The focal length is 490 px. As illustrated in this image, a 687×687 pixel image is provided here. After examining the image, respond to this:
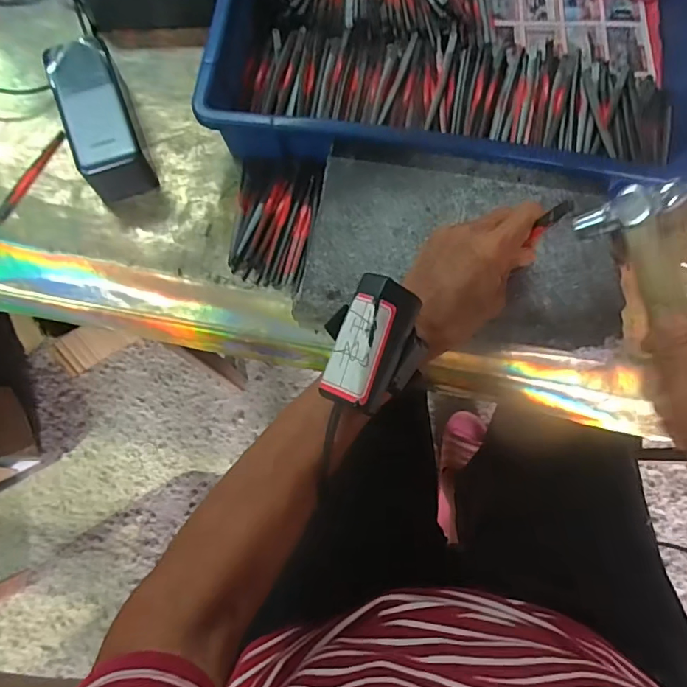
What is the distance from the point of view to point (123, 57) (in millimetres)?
475

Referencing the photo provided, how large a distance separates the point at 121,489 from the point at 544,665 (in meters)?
0.813

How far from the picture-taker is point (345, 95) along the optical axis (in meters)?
0.444

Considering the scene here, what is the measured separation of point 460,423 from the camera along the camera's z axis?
931 millimetres

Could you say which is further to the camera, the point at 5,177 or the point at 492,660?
the point at 5,177

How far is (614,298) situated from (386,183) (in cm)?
19.8

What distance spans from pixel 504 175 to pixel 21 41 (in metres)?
0.475

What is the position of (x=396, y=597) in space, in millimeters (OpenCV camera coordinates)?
(37, 176, 341)

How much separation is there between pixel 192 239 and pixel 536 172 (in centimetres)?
29.7

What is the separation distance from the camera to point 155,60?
47.3cm

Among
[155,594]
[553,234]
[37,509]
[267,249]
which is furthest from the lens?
[37,509]

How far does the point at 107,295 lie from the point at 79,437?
60.3 centimetres

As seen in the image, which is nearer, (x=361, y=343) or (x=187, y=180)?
(x=361, y=343)

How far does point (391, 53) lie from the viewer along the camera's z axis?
0.440 m

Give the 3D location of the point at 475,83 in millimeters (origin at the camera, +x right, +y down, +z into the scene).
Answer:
(116, -228, 432)

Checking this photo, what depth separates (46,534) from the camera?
34.00 inches

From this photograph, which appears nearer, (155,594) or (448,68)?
(155,594)

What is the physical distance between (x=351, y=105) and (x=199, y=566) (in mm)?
387

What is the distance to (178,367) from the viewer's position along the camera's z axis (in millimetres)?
949

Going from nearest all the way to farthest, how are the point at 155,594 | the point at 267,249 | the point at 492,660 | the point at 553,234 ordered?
the point at 155,594 < the point at 492,660 < the point at 553,234 < the point at 267,249

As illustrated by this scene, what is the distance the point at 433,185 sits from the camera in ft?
1.296

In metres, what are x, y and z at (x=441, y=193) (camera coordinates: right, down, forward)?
(0.078, -0.120, 0.394)

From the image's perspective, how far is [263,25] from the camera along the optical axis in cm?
46.2
